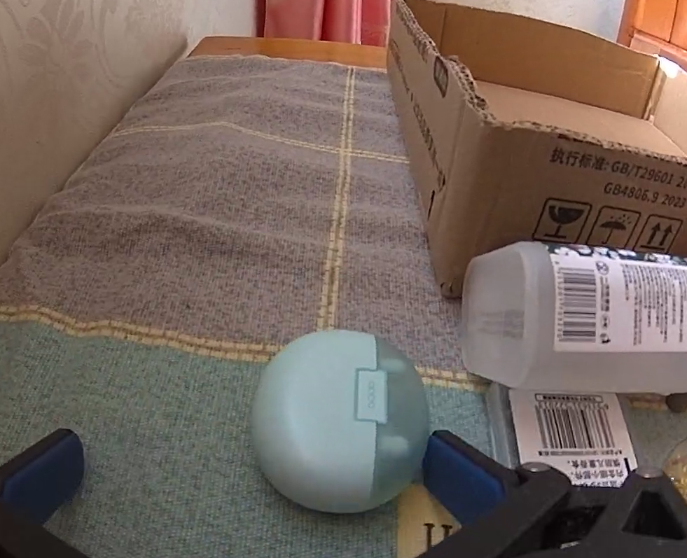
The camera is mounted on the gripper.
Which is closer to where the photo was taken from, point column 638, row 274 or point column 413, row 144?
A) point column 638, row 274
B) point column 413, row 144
A
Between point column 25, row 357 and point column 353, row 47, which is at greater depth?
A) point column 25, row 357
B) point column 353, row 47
B
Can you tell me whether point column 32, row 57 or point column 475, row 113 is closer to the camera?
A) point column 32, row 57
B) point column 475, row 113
B
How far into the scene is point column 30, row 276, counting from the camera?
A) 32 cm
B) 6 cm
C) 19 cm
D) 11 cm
C
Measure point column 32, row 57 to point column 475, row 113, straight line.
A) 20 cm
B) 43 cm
A
